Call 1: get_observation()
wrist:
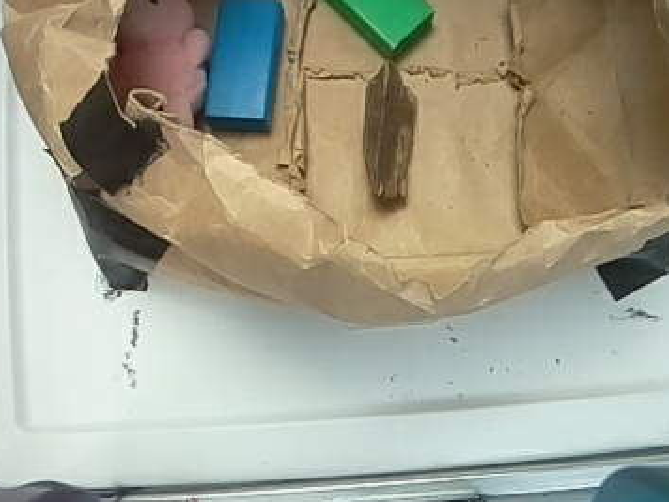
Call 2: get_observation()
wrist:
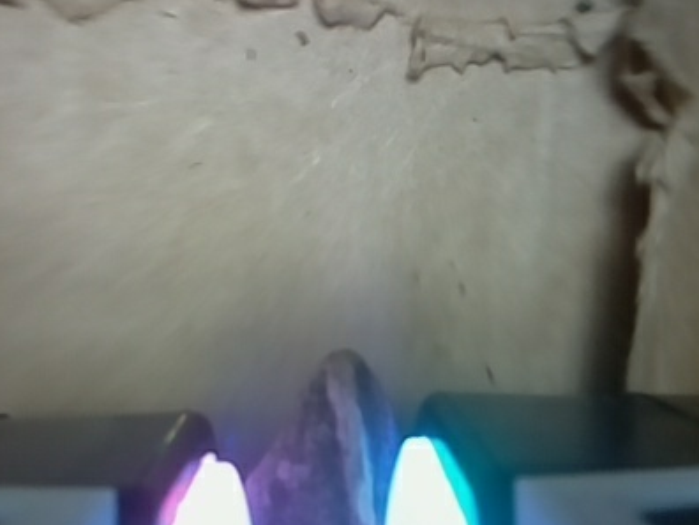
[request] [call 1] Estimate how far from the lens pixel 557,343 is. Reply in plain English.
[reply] Depth: 286 mm.
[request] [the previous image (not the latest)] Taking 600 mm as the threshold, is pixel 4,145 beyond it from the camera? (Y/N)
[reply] N
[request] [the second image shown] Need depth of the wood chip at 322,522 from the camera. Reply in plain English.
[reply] Estimated at 75 mm.
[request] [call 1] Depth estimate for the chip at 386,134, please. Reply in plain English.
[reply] The chip at 386,134 sits about 293 mm away.
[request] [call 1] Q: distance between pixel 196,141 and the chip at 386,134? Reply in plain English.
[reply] Around 129 mm.
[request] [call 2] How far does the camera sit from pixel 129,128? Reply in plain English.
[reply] Estimated at 69 mm.
